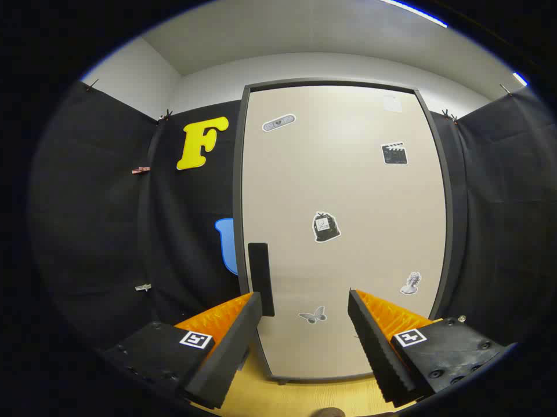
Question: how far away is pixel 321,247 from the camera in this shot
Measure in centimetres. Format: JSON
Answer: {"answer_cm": 27.9}

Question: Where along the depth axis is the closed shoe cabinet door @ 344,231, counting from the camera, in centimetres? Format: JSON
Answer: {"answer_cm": 27.2}

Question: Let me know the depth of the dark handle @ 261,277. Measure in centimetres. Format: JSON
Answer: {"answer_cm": 29.2}

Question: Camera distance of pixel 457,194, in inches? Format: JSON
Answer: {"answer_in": 25.6}

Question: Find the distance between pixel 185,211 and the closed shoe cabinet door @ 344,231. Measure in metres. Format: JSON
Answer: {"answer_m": 0.870}

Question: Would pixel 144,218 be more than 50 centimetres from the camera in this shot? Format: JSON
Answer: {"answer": true}

